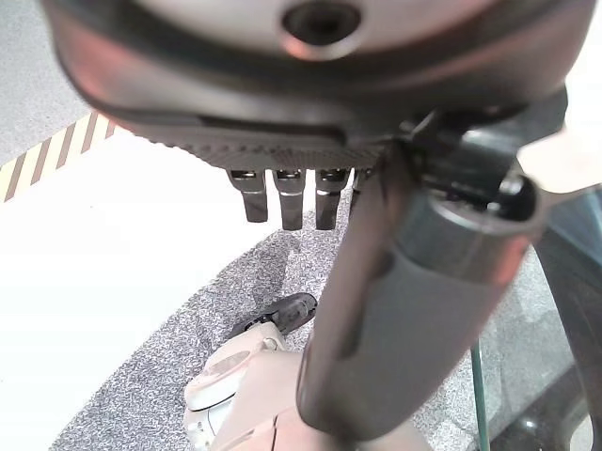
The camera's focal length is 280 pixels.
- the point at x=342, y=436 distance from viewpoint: 12 cm
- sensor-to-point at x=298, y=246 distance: 66 cm
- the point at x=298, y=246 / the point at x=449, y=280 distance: 60 cm
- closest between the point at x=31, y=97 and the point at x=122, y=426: The point at x=122, y=426
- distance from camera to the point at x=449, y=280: 6 cm
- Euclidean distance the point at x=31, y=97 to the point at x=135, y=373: 67 cm
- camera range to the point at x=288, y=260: 65 cm
